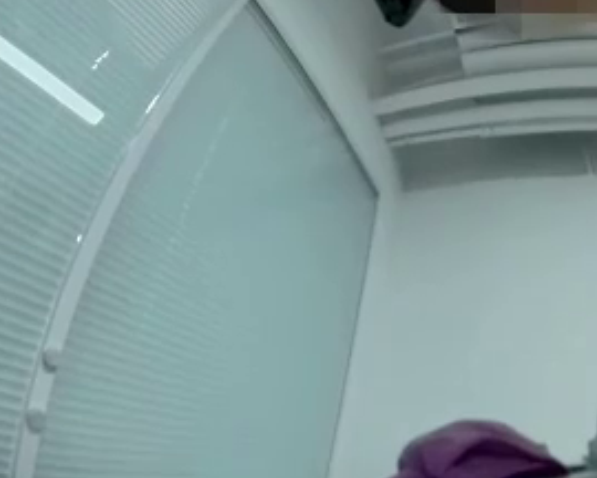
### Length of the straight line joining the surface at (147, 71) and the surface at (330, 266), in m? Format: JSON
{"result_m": 0.894}

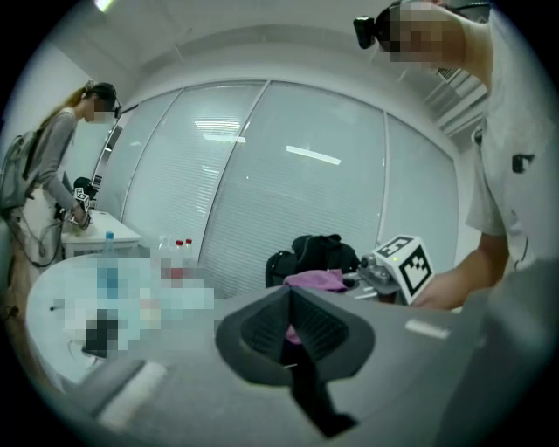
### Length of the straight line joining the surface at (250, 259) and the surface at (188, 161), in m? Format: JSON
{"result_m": 0.885}

